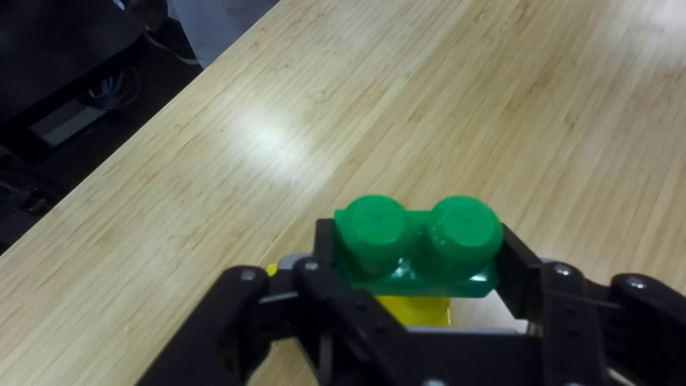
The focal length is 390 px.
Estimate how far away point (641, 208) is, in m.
0.251
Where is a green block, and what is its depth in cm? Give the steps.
Pixel: (417, 252)
Endpoints: (337, 244), (500, 247)
Size in pixels = sqrt((500 - 337)**2 + (247 - 244)**2) = 163 px
Actual size ~ 5.6 cm
Distance = focal length * actual size / size in pixels = 390 * 5.6 / 163 = 13.4 cm
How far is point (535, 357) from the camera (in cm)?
8.8
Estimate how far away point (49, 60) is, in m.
0.332
